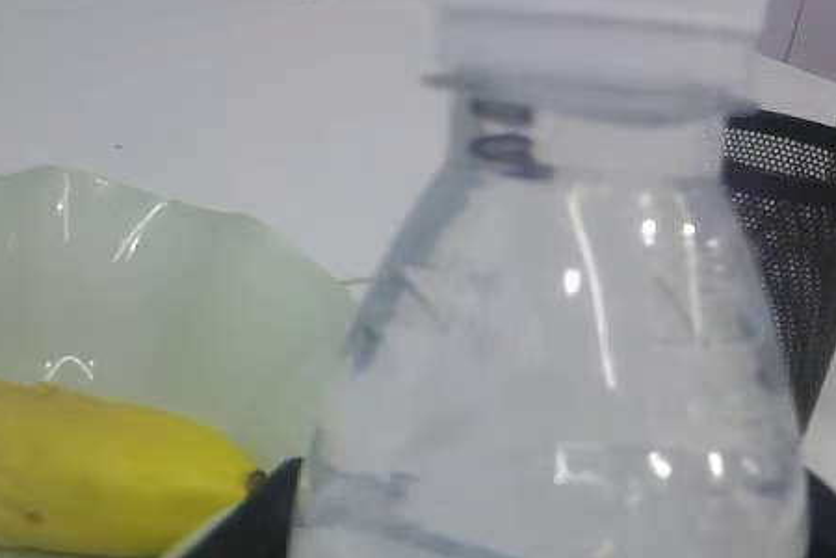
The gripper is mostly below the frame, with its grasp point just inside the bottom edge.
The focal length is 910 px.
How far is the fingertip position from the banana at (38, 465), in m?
My estimate: 0.156 m.
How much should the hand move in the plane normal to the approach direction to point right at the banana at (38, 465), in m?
Move the gripper 0.119 m left and 0.045 m down.
